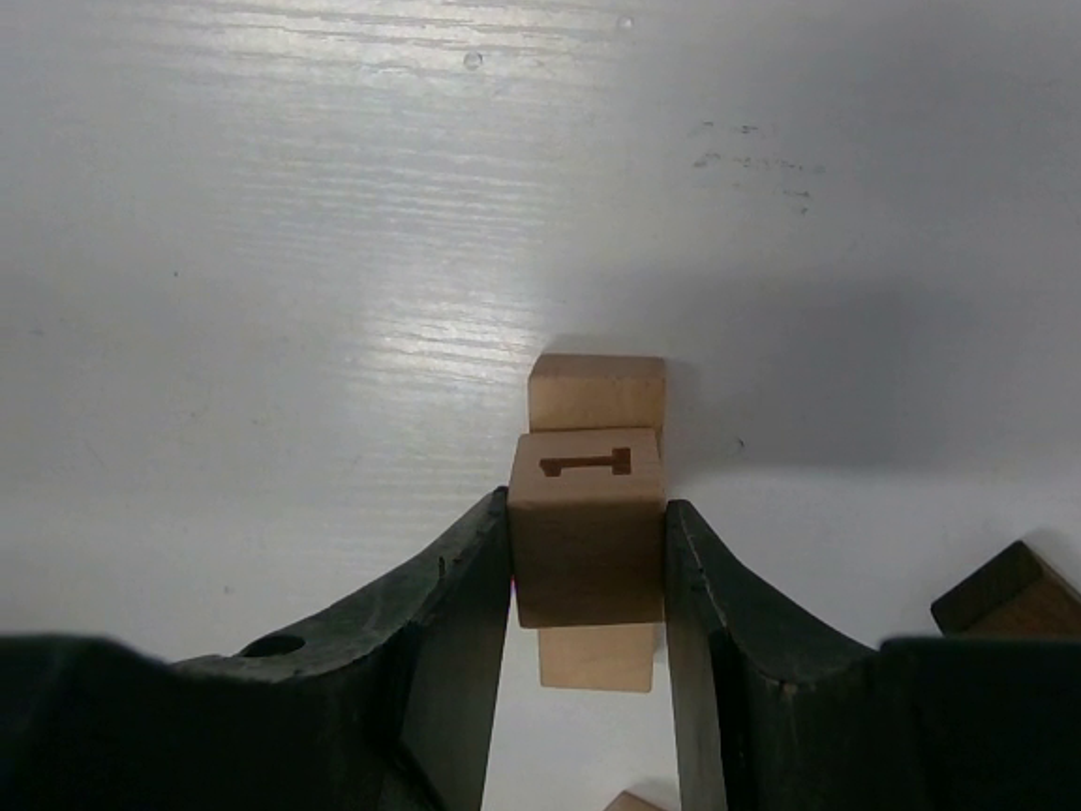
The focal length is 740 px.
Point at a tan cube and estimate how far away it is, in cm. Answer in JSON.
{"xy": [588, 522], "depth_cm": 13.8}
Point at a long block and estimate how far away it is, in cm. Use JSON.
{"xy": [597, 391], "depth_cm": 15.9}
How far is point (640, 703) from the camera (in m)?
0.21
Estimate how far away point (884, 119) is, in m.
0.15
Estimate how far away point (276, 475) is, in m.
0.19
